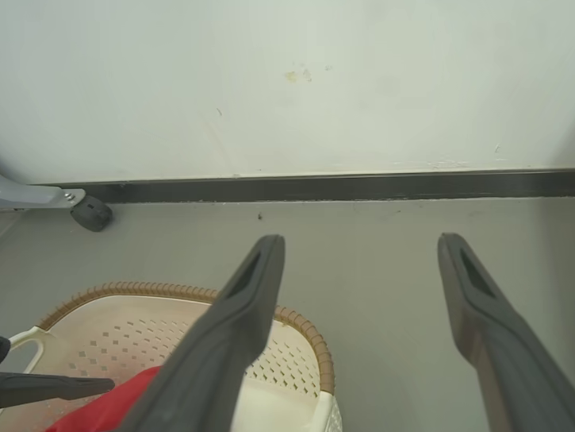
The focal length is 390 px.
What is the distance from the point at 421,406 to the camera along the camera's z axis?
1.183 ft

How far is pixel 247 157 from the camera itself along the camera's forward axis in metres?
0.60

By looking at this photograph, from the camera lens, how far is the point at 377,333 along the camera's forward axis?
431mm

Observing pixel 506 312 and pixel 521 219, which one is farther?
pixel 521 219

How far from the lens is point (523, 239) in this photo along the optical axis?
0.44 m

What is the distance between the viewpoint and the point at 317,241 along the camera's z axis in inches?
22.01

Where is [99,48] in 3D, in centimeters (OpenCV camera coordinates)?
(-23.0, -20.9, 55.2)

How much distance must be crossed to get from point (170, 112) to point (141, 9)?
0.444ft

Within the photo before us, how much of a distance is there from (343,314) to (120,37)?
0.43 metres

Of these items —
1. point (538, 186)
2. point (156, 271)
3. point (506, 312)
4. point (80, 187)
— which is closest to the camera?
point (506, 312)

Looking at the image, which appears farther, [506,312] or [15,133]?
[15,133]

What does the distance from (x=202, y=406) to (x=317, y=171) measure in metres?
0.52

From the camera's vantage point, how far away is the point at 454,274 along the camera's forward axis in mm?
86

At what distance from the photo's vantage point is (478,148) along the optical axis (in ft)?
1.50

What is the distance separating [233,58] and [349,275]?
29.9 cm

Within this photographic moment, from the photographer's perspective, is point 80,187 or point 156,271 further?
point 80,187

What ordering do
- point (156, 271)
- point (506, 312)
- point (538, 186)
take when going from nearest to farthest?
1. point (506, 312)
2. point (538, 186)
3. point (156, 271)

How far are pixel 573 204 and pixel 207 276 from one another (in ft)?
1.67

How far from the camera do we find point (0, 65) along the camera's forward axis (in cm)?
63.1

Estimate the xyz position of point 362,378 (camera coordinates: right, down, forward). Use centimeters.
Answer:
(7.8, 17.5, 40.4)

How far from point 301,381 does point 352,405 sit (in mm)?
60

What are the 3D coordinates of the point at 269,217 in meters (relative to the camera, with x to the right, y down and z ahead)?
(-0.026, 0.002, 0.625)

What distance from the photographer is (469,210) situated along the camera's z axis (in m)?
0.50
